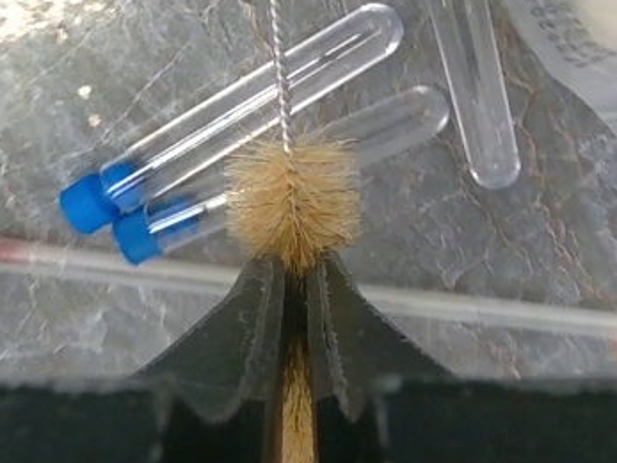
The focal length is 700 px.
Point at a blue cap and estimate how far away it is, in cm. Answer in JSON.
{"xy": [86, 205], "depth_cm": 16.1}
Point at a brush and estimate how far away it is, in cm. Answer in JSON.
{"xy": [296, 202], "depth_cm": 12.5}
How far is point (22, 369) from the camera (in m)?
0.19
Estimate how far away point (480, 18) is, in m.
0.16
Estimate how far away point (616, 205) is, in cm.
19.2
